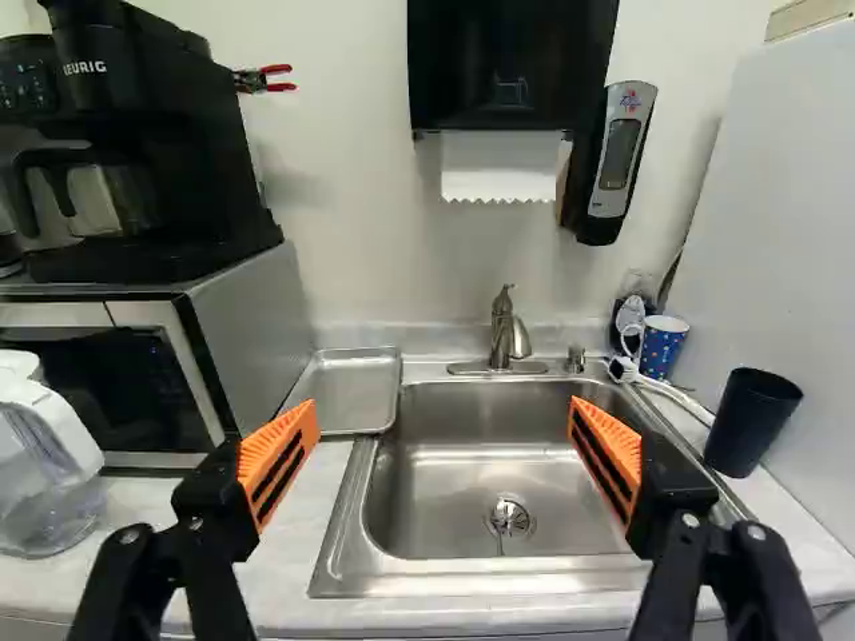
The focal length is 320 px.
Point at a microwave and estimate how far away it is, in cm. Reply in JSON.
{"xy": [250, 343], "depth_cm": 55.0}
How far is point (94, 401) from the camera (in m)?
0.451
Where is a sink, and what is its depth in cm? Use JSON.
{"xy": [388, 584], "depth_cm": 39.3}
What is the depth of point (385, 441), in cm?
62.3
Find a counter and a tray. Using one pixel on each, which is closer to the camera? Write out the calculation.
Counter: at (295, 586), depth: about 39.1 cm
Tray: at (352, 393), depth: about 72.8 cm
Comparison: 39.1 < 72.8
Closer: counter
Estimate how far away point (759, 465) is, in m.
0.544
